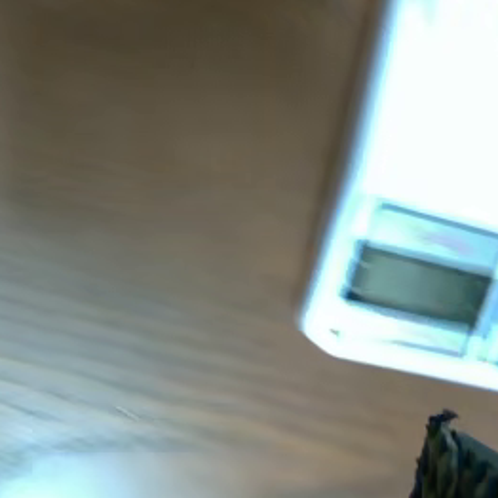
Operator: From the camera, how far is the display at (405, 284)?
Robot: 9.4 inches
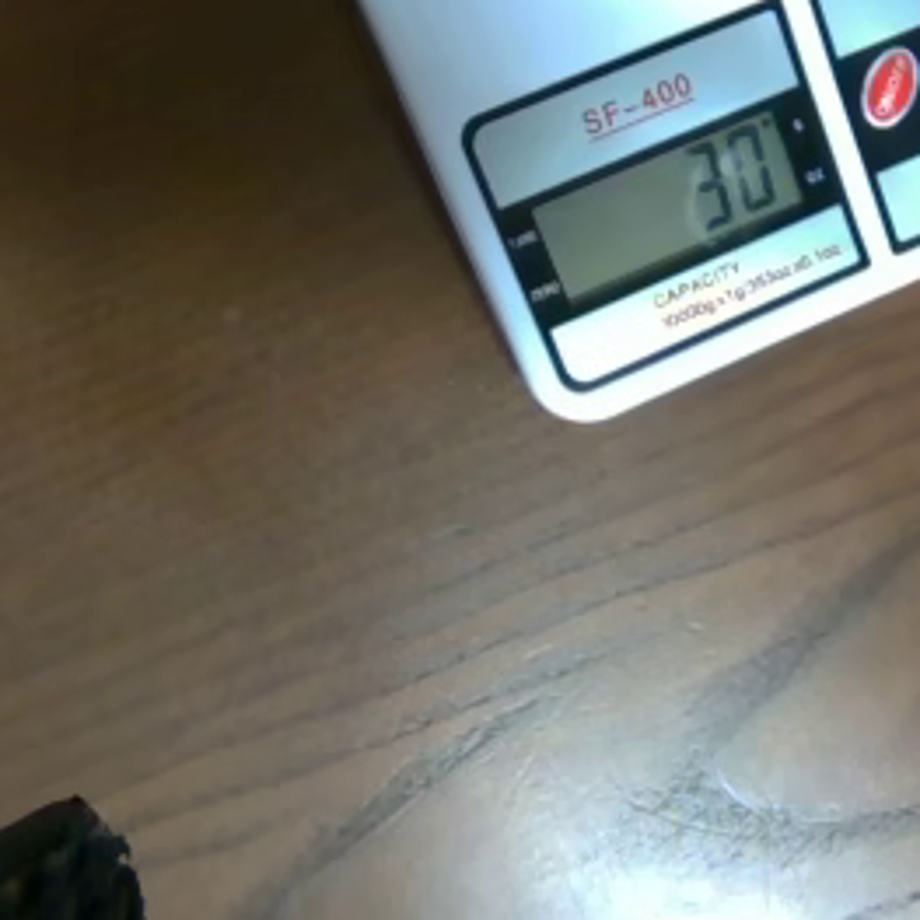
Operator: From the camera, how far is the display at (704, 190)?
Robot: 8.7 inches
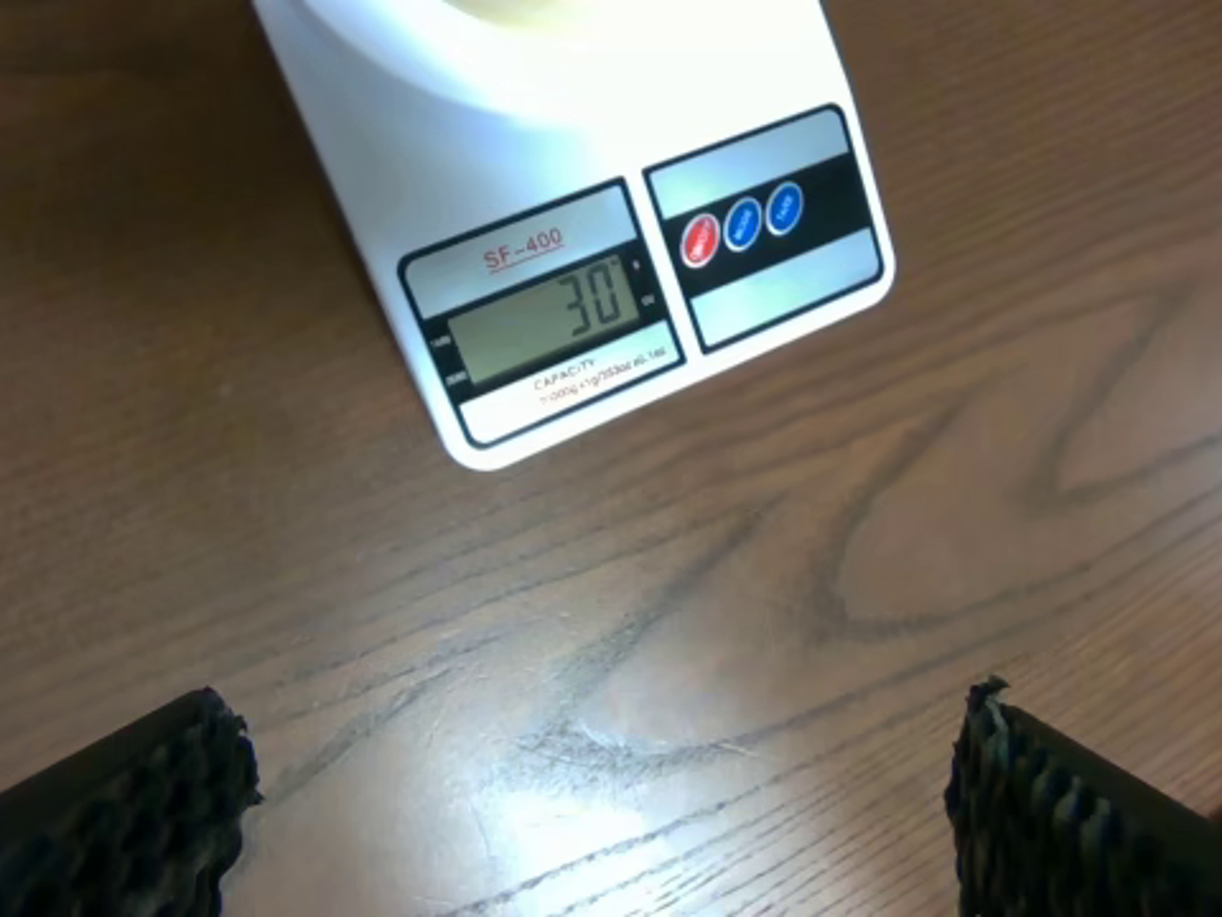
Operator: From the camera, how far is the display?
Robot: 9.0 inches
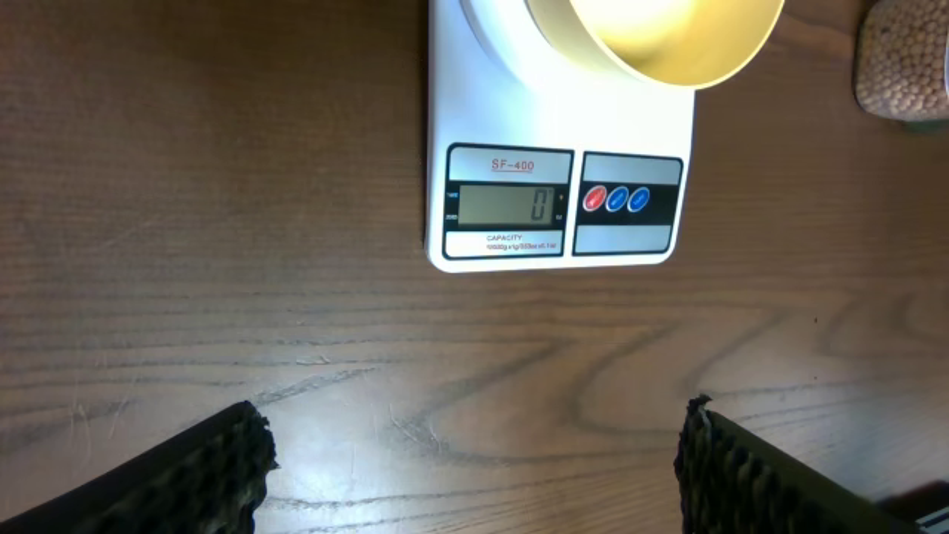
Operator: From the camera, how far is the yellow scoop?
Robot: 9.0 inches
